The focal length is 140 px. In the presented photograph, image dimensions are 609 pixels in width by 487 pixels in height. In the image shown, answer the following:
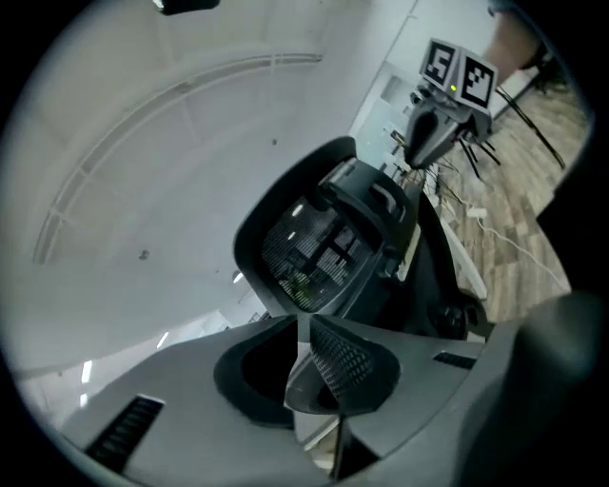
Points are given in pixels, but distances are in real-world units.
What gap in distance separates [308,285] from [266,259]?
0.206 feet

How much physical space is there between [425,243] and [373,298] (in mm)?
245

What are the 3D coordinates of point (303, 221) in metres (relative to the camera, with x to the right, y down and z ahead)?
(-0.002, -0.025, 0.166)

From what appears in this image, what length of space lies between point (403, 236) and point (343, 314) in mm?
106

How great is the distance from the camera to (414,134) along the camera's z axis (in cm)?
17.4

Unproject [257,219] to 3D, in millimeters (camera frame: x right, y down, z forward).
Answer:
(-46, -23, 135)

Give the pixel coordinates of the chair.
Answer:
(314,248)

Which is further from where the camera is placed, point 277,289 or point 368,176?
point 277,289

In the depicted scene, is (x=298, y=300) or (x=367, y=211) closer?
(x=367, y=211)

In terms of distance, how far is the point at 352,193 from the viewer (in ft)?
0.410

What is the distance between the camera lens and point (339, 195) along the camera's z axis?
0.134 metres

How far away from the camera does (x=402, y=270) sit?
139 mm

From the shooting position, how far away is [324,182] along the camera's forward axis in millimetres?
139

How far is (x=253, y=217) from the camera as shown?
13.1 cm

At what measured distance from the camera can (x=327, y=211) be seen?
172mm

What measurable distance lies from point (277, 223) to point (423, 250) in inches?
12.25

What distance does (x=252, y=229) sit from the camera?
0.137 meters
